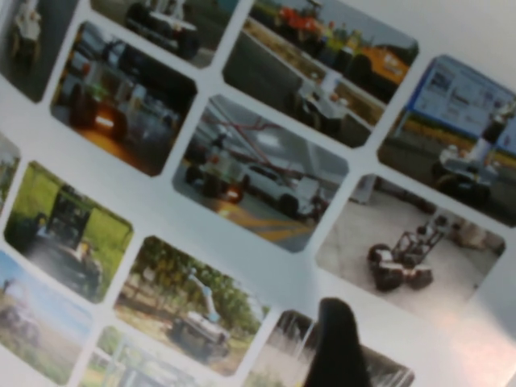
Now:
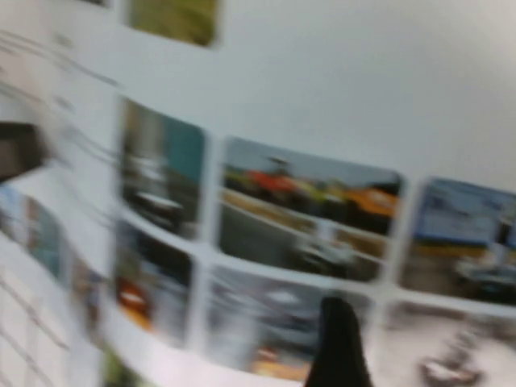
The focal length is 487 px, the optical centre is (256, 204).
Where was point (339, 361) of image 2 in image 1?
on the gripper
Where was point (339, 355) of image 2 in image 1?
on the gripper
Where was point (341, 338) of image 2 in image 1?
on the gripper
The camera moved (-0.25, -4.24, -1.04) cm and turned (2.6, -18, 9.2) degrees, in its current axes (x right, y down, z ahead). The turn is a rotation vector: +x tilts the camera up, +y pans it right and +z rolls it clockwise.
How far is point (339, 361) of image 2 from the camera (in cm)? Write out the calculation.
Match in image 1: it moves with the camera, so can't triangulate
Depth ≈ 8.7 cm
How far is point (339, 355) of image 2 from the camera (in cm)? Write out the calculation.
Match in image 1: it moves with the camera, so can't triangulate
Depth ≈ 8.9 cm
